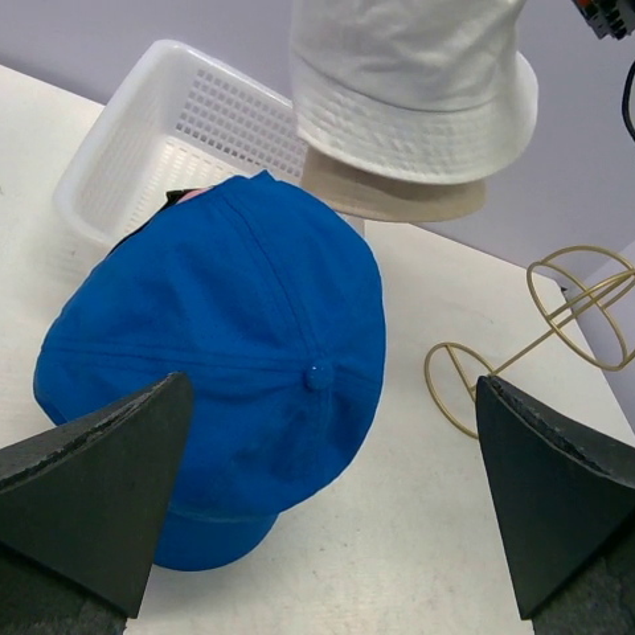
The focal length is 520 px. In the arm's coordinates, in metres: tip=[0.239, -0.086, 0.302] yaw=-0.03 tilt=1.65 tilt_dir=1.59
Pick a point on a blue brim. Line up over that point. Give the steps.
Blue brim: pixel (192, 543)
Going straight down, the gripper lands at: (107, 619)
Offset right in the picture ~ 0.028 m
Offset up in the picture ~ 0.036 m
Picture right, in the arm's axes = (cos(yaw), sin(yaw)) = (cos(-0.03), sin(-0.03)) = (1.000, -0.030)
Picture up, in the arm's axes = (-sin(yaw), cos(yaw)) = (0.030, 1.000)
Move = offset right * picture right + offset up * picture up = 0.028 * (1.000, -0.030) + 0.036 * (0.030, 1.000) = (0.029, 0.035) m
Goal = tip + move = (0.239, -0.086) + (0.029, 0.035) = (0.268, -0.051) m
Length of the move = sqrt(0.029**2 + 0.035**2) = 0.045 m
Lined up before the move (within 0.02 m)? 0.045 >= 0.02, so no
